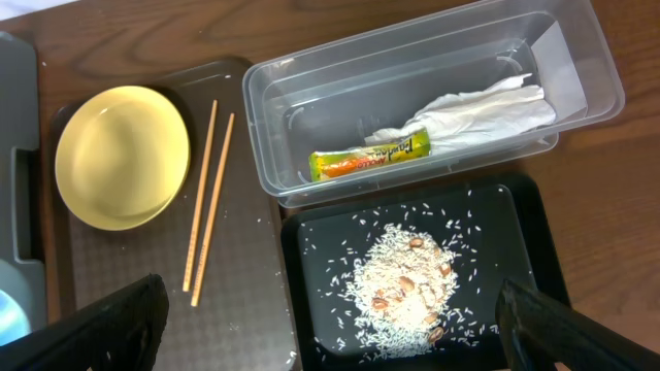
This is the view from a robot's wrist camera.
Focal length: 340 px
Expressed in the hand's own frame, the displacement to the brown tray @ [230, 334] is 11 centimeters to the left, 25 centimeters down and 21 centimeters forward.
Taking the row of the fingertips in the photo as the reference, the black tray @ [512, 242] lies above it.
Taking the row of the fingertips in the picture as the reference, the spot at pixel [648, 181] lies above it.
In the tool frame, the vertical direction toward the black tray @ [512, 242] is down.
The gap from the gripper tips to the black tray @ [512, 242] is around 33 centimeters.
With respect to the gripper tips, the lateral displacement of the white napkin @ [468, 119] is 15 centimeters to the right.
